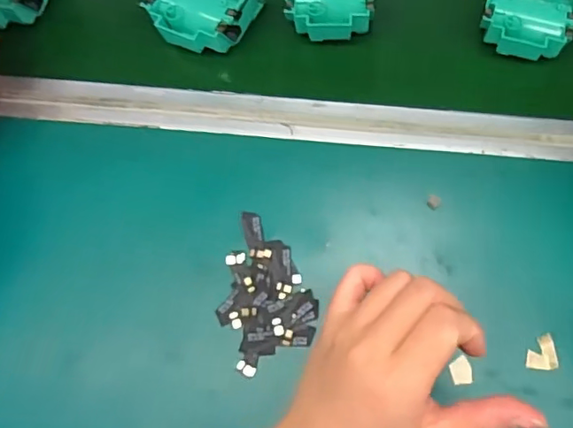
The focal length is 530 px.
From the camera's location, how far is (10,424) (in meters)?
0.521

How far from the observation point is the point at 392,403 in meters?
0.262

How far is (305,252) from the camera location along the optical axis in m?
0.399

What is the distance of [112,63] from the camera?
1.591ft

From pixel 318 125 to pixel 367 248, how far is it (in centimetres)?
11.0

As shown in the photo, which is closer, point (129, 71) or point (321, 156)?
point (321, 156)

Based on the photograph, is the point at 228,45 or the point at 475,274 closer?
the point at 475,274

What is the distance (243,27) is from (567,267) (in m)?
0.326

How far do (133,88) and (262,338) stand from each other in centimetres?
22.4

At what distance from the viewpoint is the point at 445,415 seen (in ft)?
0.903

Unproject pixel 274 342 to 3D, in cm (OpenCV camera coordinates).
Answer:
(-0.6, 8.7, 38.5)

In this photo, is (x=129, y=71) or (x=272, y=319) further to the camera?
(x=129, y=71)

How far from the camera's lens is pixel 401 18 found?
0.456 meters

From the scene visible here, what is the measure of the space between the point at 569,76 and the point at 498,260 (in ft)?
0.603

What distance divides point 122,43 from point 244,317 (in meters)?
0.277

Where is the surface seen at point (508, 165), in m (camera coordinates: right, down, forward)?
(0.175, -0.038, 0.401)

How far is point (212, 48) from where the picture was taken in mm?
451

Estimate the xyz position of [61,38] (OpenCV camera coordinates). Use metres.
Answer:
(-0.201, -0.160, 0.497)

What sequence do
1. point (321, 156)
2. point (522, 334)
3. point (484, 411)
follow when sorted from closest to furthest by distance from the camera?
1. point (484, 411)
2. point (522, 334)
3. point (321, 156)

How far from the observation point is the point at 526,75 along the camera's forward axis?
438 millimetres

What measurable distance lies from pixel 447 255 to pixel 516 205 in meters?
0.069

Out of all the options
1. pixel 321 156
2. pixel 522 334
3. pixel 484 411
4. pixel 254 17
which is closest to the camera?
pixel 484 411

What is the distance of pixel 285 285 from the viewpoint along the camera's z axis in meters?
0.394
